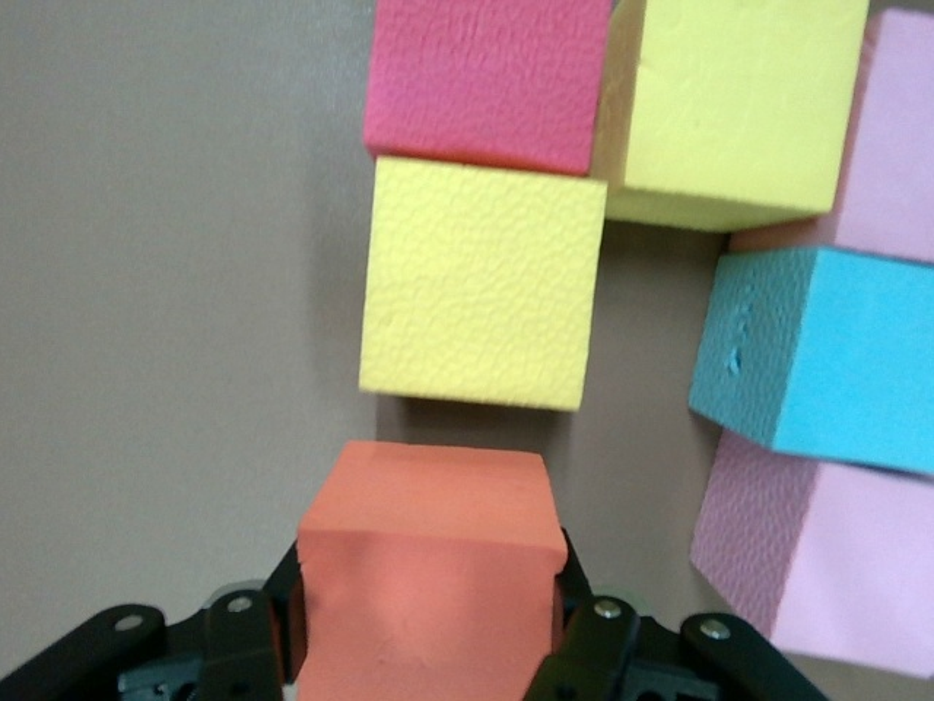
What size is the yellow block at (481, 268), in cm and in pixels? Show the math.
Real size ≈ 5.9 cm
Endpoints: (467, 400), (492, 169)
Size in the image = √((492 - 467)² + (400 - 169)²) = 232 px
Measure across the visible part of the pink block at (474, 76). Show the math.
Real size ≈ 5.8 cm
Endpoints: (371, 66), (599, 88)
Size in the image = √((599 - 371)² + (88 - 66)²) = 229 px
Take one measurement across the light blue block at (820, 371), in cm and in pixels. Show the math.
Real size ≈ 5.8 cm
Endpoints: (809, 455), (836, 250)
Size in the image = √((836 - 809)² + (455 - 250)²) = 207 px
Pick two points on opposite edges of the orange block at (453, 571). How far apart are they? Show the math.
Real size ≈ 5.6 cm
Endpoints: (302, 571), (558, 571)
Size in the image = 558 - 302 = 256 px
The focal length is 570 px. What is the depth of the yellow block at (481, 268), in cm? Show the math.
Depth = focal length · real size / size in the image = 570 · 5.9 / 232 = 14.5 cm
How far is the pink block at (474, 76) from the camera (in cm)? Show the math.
Depth = focal length · real size / size in the image = 570 · 5.8 / 229 = 14.4 cm
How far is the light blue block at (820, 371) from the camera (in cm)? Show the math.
Depth = focal length · real size / size in the image = 570 · 5.8 / 207 = 16.0 cm
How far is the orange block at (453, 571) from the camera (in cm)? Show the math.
Depth = focal length · real size / size in the image = 570 · 5.6 / 256 = 12.5 cm
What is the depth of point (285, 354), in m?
0.209
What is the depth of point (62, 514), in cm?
21.4
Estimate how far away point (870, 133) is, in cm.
14.9
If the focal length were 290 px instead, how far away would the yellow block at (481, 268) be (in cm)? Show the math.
Depth = focal length · real size / size in the image = 290 · 5.9 / 232 = 7.4 cm
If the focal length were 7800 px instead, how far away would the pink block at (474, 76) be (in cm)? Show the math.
Depth = focal length · real size / size in the image = 7800 · 5.8 / 229 = 197.6 cm
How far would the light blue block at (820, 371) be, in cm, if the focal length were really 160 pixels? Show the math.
Depth = focal length · real size / size in the image = 160 · 5.8 / 207 = 4.5 cm
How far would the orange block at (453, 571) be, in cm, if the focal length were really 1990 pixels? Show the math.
Depth = focal length · real size / size in the image = 1990 · 5.6 / 256 = 43.5 cm
